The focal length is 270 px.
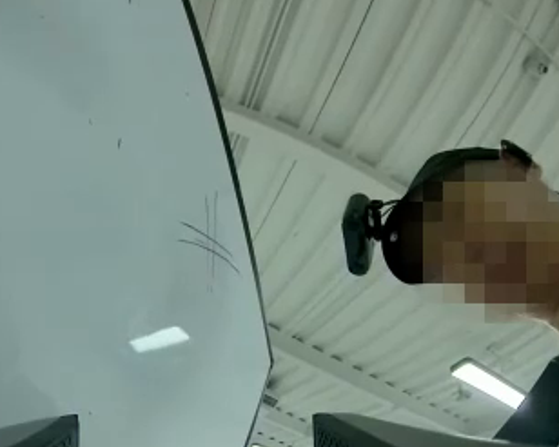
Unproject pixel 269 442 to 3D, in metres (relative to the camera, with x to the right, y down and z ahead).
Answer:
(0.035, 4.379, 4.516)

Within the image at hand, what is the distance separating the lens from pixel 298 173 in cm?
174.5

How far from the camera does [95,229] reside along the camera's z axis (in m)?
0.20

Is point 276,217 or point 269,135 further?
point 276,217

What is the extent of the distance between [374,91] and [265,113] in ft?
1.93

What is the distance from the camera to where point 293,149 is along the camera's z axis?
5.003 feet

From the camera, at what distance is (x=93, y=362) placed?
176mm

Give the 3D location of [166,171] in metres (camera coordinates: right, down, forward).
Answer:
(-0.130, -0.065, 0.309)

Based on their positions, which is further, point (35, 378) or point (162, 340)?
point (162, 340)

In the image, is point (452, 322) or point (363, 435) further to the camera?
point (452, 322)

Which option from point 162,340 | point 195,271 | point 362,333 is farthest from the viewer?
point 362,333

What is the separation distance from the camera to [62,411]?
136 mm

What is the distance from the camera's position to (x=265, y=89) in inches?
59.59

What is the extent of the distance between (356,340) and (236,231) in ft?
7.69

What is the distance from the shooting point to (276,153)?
169.6cm

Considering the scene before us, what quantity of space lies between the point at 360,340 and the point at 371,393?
749 mm

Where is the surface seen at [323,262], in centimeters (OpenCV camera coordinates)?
(33.5, 28.2, 207.3)

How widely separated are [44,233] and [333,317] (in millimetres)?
2437

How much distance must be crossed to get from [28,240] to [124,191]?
4.35 inches

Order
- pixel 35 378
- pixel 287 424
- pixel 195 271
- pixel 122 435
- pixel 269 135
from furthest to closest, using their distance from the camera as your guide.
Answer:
pixel 287 424, pixel 269 135, pixel 195 271, pixel 122 435, pixel 35 378

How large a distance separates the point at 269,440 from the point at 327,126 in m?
5.72

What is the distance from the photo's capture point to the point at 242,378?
56.2 centimetres

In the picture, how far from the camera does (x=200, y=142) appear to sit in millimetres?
399
